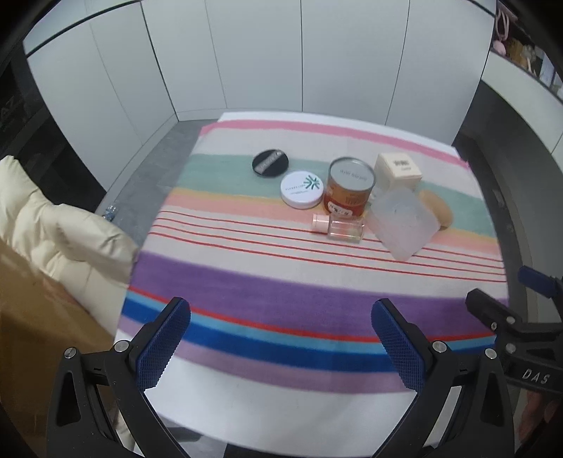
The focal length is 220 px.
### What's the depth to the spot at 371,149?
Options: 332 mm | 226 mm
332 mm

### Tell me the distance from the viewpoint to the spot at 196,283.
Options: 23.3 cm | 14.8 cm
23.3 cm

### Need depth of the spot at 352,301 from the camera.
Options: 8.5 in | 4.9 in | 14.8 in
8.5 in

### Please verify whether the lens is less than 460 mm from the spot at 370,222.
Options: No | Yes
Yes

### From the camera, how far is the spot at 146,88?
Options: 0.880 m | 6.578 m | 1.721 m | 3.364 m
0.880 m

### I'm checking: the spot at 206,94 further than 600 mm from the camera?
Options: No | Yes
Yes

